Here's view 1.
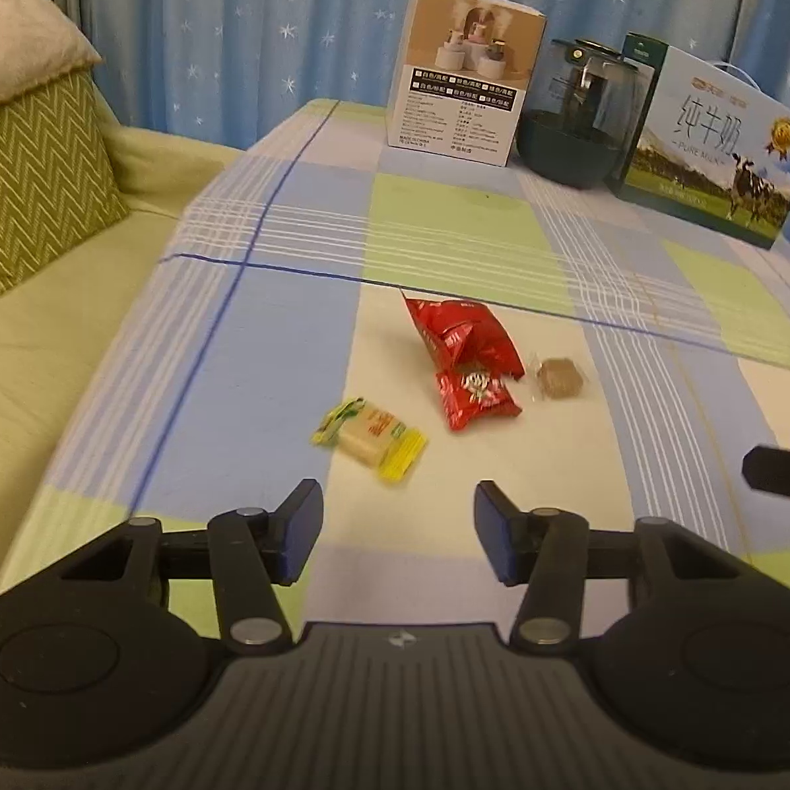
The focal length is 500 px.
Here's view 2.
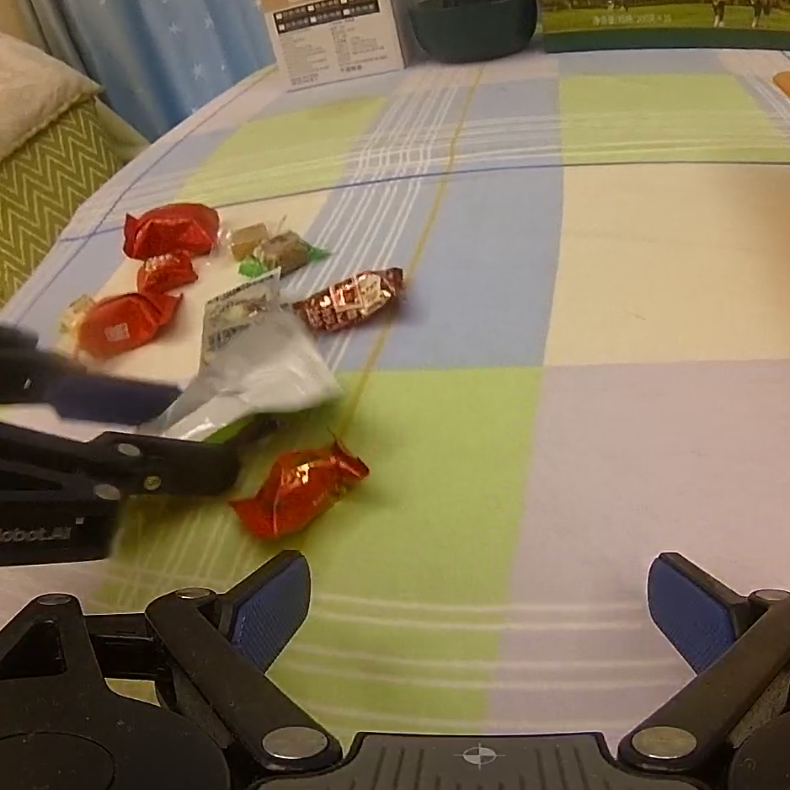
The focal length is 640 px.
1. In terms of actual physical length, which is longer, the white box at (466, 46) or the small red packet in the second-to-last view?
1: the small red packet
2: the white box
2: the white box
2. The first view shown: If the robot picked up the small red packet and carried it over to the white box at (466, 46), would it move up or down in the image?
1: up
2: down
1: up
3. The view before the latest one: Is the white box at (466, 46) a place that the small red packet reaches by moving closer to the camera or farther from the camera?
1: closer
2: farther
2: farther
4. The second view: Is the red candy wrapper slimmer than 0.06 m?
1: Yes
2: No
1: Yes
